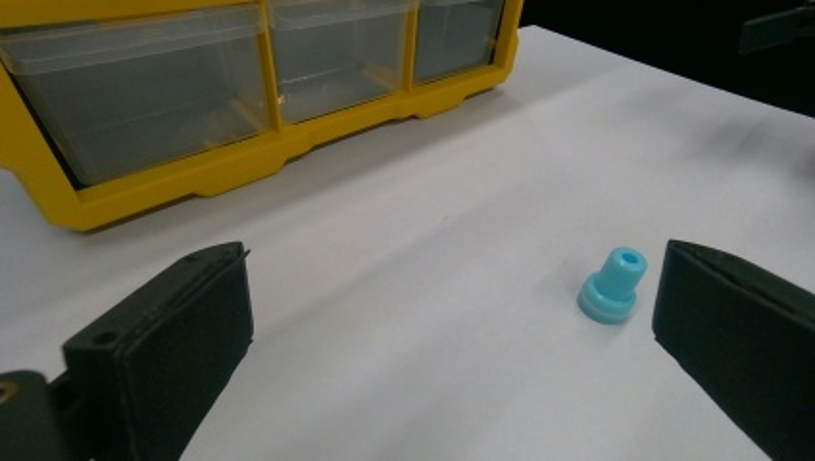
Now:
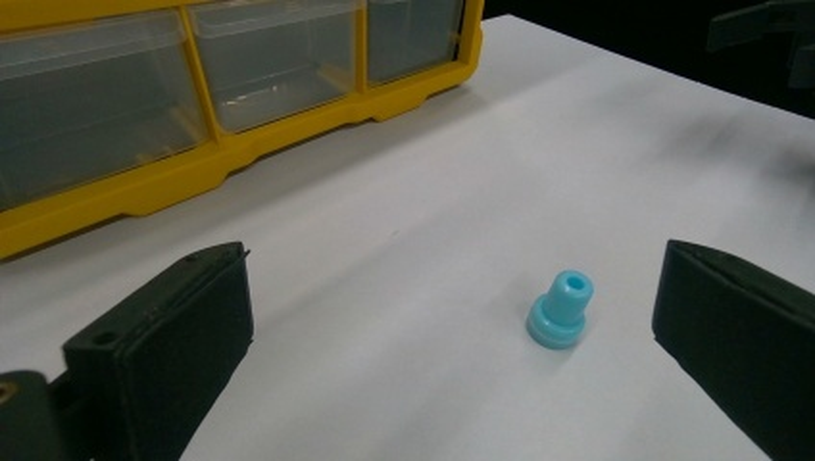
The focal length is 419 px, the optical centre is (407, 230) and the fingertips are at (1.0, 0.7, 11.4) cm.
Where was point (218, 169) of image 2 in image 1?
[277, 156]
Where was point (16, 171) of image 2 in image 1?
[100, 151]
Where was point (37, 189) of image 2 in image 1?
[119, 167]
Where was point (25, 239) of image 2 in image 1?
[110, 212]
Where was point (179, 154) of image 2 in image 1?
[243, 141]
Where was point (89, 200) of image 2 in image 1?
[165, 179]
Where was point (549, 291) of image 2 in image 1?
[603, 267]
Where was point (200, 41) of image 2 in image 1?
[274, 33]
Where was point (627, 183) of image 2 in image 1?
[659, 179]
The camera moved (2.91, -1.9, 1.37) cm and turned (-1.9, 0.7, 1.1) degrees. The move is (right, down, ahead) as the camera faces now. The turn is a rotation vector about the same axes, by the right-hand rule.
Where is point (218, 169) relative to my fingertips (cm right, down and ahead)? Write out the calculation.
In image 1: (277, 156)
Lens distortion: small
Corrected for the turn = (277, 156) rotated by (1.9, -0.7, -1.1) degrees = (269, 144)
Disparity in x = 269 - 218 = 51 px
Pixels from centre = 269 - 407 = -138 px
Depth = (focal length * move right - pixels from centre * move ahead) / disparity = (419 * 2.91 - (-138) * 1.37) / 51 = (1219.29 - (-189.06)) / 51 = 1408.35 / 51 = 27.6 cm
Right of the camera ≈ -12.6 cm
Down from the camera ≈ -4.0 cm
Offset = (right, down, depth) - fingertips = (-12.6, -4.0, 27.6) - (1.0, 0.7, 11.4) = (-13.6, -4.7, 16.2) cm
Between the fingers? no
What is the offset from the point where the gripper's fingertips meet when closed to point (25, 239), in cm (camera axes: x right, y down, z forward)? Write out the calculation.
In image 1: (110, 212)
Lens distortion: small
Corrected for the turn = (110, 212) rotated by (1.9, -0.7, -1.1) degrees = (101, 204)
Disparity in x = 101 - 25 = 76 px
Pixels from centre = 101 - 407 = -306 px
Depth = (focal length * move right - pixels from centre * move ahead) / disparity = (419 * 2.91 - (-306) * 1.37) / 76 = (1219.29 - (-419.22)) / 76 = 1638.51 / 76 = 21.6 cm
Right of the camera ≈ -19.9 cm
Down from the camera ≈ 0.4 cm
Offset = (right, down, depth) - fingertips = (-19.9, 0.4, 21.6) - (1.0, 0.7, 11.4) = (-20.9, -0.3, 10.2) cm
Between the fingers? no
